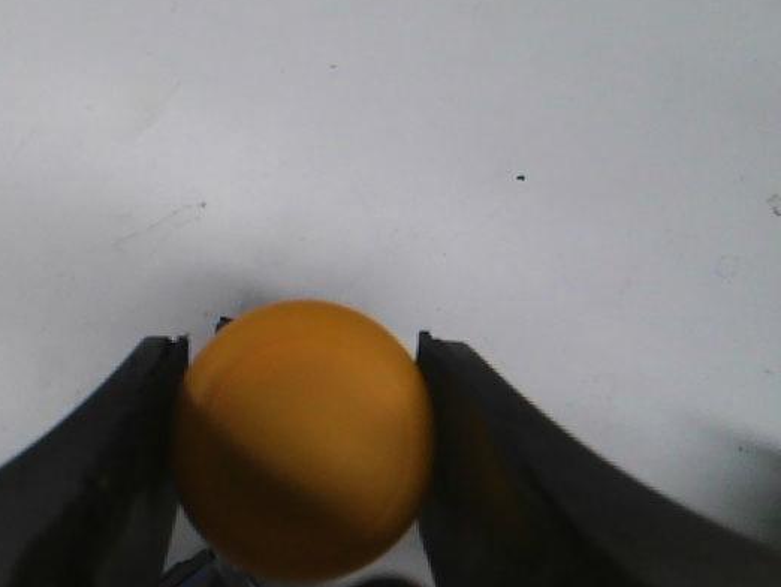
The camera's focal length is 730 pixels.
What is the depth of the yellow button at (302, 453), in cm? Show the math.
True size: about 3.9 cm
Edge pixels: (302, 301), (302, 580)
Size in the image = 580 - 301 = 279 px
Distance = focal length * true size / size in the image = 730 * 3.9 / 279 = 10.2 cm
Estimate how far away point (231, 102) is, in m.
0.192
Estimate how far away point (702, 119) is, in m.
0.198
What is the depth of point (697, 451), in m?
0.185
